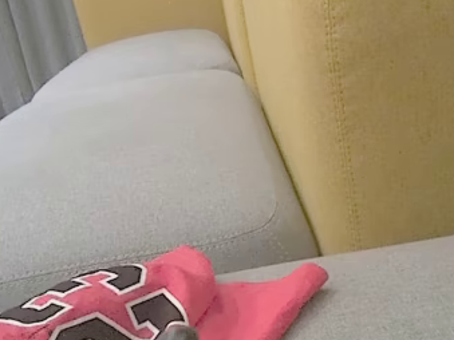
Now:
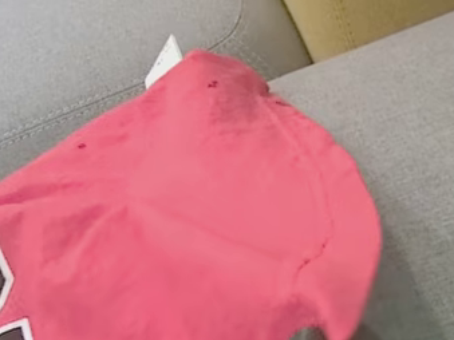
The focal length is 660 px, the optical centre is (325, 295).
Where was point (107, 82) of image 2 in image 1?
[158, 242]
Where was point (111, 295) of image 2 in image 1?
out of view
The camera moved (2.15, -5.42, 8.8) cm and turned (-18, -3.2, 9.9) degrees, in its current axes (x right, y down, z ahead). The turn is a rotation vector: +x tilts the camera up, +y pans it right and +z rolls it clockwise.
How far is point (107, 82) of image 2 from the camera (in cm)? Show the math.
Match in image 1: (158, 242)
Lens distortion: small
Corrected for the turn = (158, 242) rotated by (18, 3.2, -9.9) degrees = (161, 53)
Shift in x = 161 - 107 = 54 px
Pixels from centre = 161 - 325 = -164 px
Depth = (focal length * move right - pixels from centre * move ahead) / shift = (660 * 2.15 - (-164) * 8.8) / 54 = (1419 - (-1443.2)) / 54 = 2862.2 / 54 = 53.0 cm
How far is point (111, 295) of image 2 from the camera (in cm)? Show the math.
Match in image 1: out of view, so can't triangulate
Estimated depth ≈ 21.3 cm
